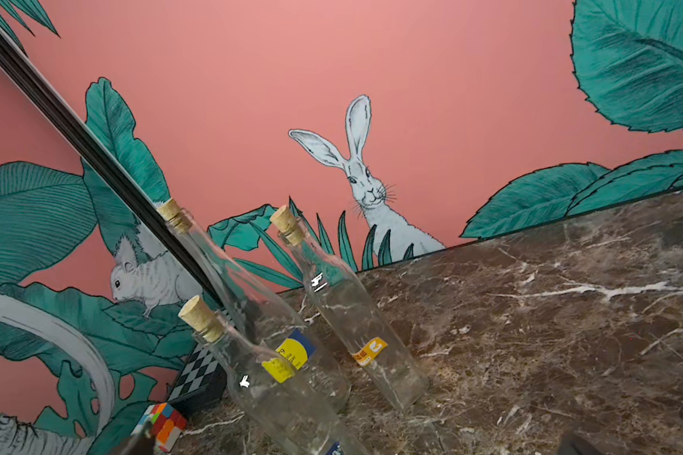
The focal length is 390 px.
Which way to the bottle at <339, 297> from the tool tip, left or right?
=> left
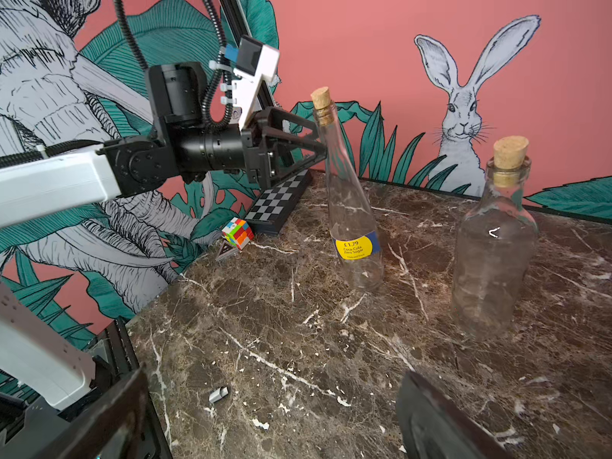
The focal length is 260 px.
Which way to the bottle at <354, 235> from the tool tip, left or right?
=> right
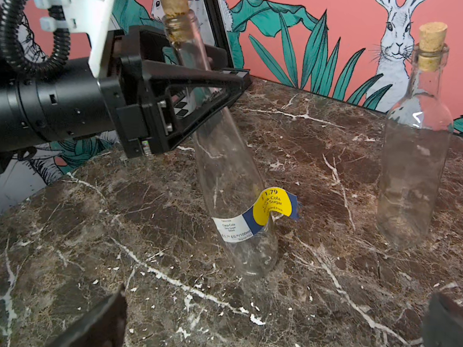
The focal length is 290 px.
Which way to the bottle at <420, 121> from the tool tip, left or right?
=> right
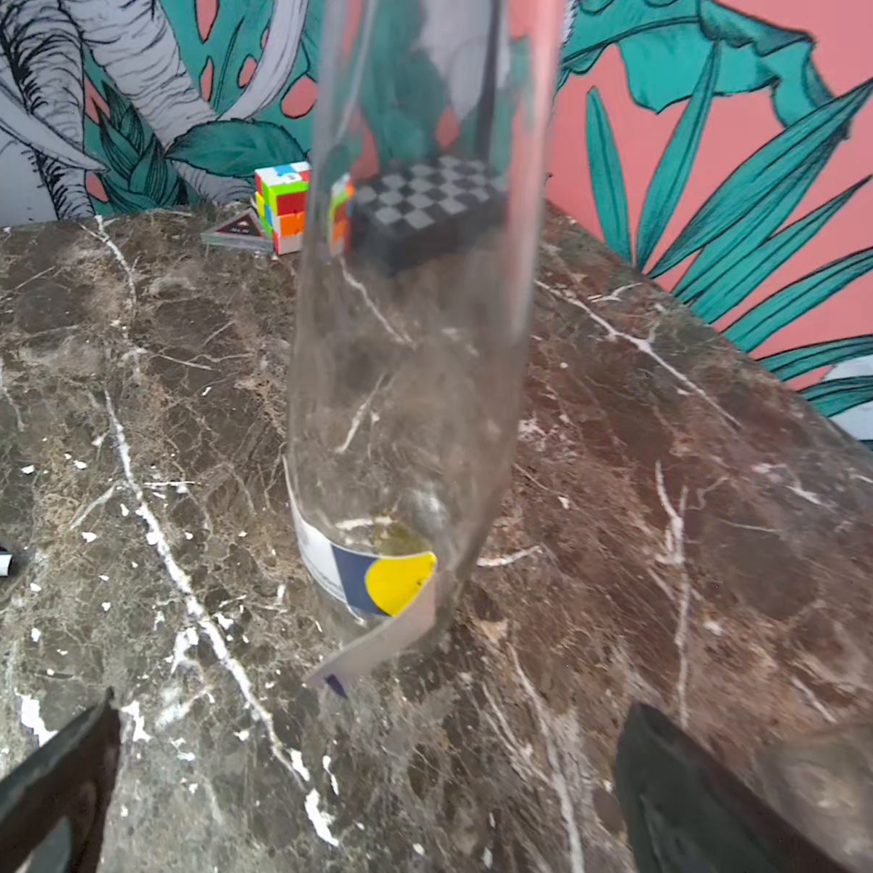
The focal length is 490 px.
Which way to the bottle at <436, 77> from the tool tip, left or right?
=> right
